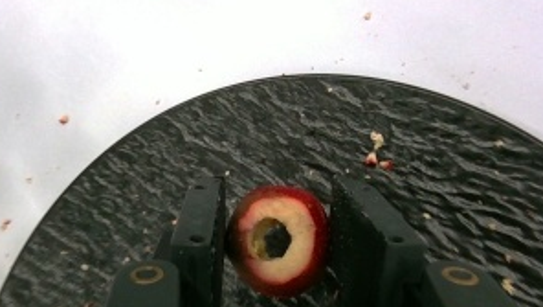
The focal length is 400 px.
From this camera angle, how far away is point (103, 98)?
0.184 meters

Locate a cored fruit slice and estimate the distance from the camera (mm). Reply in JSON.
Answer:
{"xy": [277, 239], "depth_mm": 87}

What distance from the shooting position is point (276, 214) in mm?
85

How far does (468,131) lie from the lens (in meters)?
0.126

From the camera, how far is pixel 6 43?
0.692 feet

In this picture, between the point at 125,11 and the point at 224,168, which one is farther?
the point at 125,11

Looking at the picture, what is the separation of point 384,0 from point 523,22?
0.052 metres

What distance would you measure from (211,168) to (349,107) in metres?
0.052

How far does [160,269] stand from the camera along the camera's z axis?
6.4 cm

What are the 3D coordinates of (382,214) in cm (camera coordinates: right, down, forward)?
(2.2, 1.2, 7.9)

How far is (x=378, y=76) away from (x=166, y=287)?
128 millimetres

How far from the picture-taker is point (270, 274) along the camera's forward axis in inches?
3.27

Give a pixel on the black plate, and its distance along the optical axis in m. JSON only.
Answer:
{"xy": [443, 182], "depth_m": 0.126}

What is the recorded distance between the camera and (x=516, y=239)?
0.117 m

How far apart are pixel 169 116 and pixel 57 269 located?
68mm

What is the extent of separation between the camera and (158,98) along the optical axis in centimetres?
17.8

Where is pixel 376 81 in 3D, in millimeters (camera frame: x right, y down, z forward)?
(34, -23, 135)

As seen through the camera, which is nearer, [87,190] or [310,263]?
[310,263]
